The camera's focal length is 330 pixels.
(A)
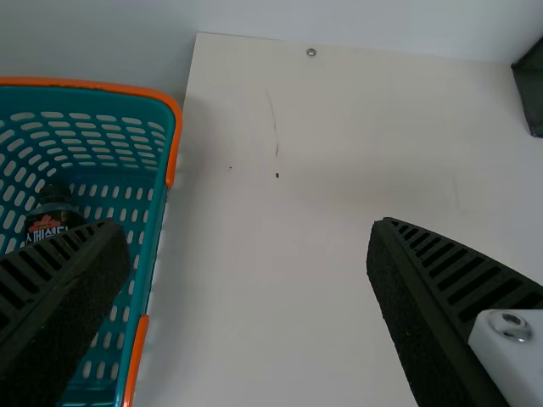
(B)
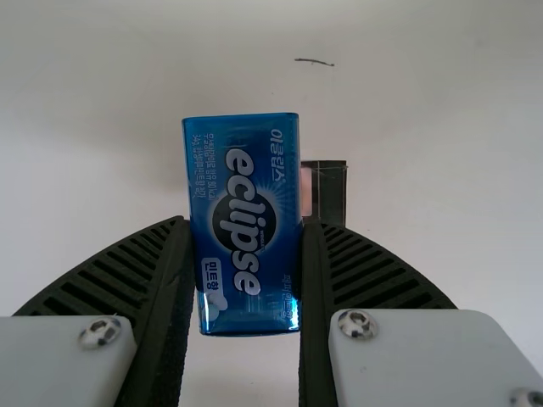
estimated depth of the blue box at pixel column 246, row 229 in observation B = 11.2 centimeters.
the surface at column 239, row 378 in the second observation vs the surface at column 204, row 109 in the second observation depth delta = 3.0 centimeters.
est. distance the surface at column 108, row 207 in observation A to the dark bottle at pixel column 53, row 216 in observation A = 8.3 centimeters.
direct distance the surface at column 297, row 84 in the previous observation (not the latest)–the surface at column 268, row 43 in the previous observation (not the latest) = 8.4 centimeters.
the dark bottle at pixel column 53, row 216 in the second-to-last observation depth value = 44.3 centimeters.
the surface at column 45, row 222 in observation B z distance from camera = 19.0 centimeters.
